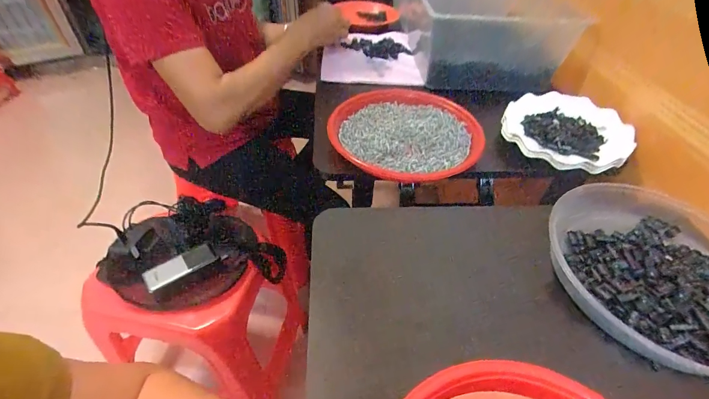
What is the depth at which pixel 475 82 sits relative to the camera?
0.78 metres

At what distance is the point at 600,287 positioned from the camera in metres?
0.36

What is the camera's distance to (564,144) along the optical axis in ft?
1.76

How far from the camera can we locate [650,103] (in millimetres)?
731

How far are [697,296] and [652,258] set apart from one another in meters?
0.05

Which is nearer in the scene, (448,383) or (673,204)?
(448,383)

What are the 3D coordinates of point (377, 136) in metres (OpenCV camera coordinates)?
(0.036, -0.100, 0.556)

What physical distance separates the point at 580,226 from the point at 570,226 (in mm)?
14

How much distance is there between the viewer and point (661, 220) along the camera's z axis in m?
0.45

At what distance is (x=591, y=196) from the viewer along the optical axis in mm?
453

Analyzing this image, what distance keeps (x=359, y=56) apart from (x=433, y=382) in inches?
29.49

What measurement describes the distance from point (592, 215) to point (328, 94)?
488 mm

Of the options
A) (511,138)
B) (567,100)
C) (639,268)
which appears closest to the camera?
(639,268)

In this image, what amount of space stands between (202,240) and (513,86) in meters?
0.75

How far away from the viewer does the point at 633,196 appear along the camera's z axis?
45.2cm

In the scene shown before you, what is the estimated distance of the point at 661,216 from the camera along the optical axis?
446 mm

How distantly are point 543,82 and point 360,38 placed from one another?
0.45 m

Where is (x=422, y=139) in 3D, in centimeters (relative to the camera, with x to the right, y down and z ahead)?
(11.0, -9.7, 56.5)

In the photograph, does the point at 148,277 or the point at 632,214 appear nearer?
the point at 632,214

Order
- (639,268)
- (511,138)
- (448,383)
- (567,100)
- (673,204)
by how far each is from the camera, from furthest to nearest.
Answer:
(567,100)
(511,138)
(673,204)
(639,268)
(448,383)

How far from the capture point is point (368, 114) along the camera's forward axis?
62.2 cm

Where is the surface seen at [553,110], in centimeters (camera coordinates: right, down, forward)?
(34.7, -15.4, 60.6)

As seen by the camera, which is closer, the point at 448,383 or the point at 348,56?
the point at 448,383
